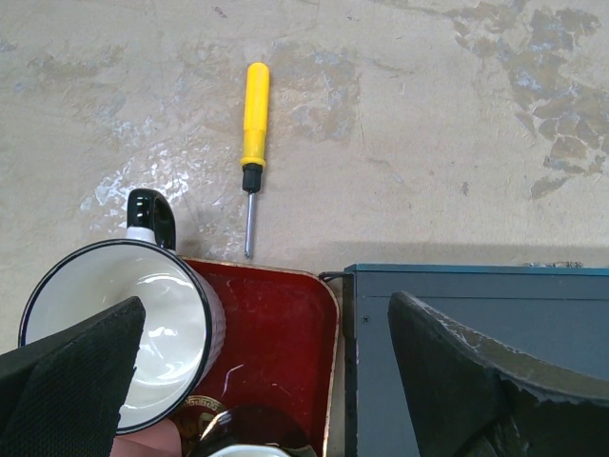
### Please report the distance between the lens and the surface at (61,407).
about 90 millimetres

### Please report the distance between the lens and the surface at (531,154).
about 328 millimetres

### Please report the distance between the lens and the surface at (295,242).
about 301 millimetres

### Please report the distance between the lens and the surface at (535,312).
about 262 millimetres

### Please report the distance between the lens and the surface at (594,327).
about 264 millimetres

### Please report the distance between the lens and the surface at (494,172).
about 323 millimetres

